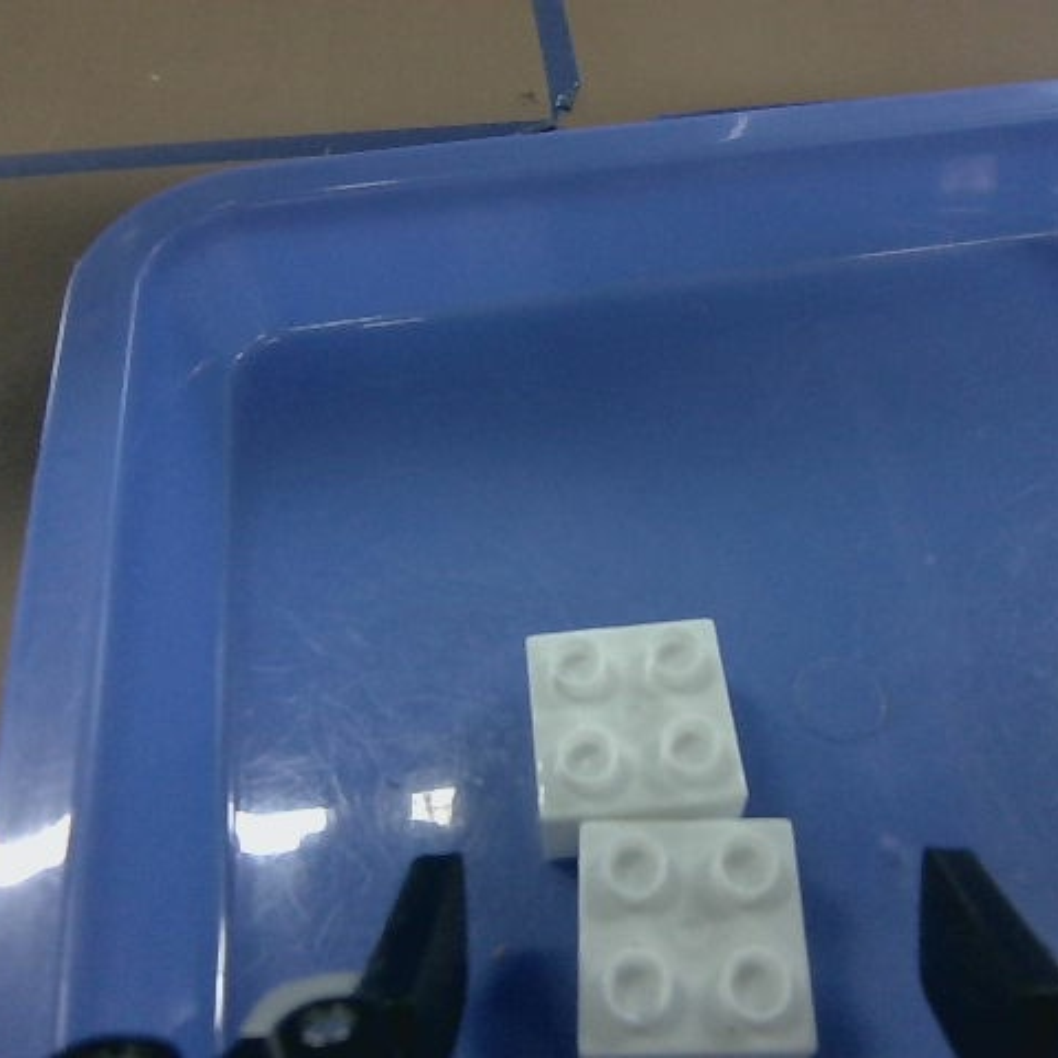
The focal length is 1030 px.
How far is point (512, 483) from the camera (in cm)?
21.5
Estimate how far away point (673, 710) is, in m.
0.165
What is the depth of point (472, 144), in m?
0.233
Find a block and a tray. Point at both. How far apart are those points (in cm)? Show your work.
Block: at (691, 959), depth ≈ 14.3 cm
Tray: at (922, 391), depth ≈ 23.2 cm
Difference in the image plane ≈ 10.9 cm
Depth difference = 23.2 - 14.3 = 8.9 cm
Total distance = sqrt(difference in the image plane^2 + depth difference^2) = sqrt(10.9^2 + 8.9^2) = 14.1 cm
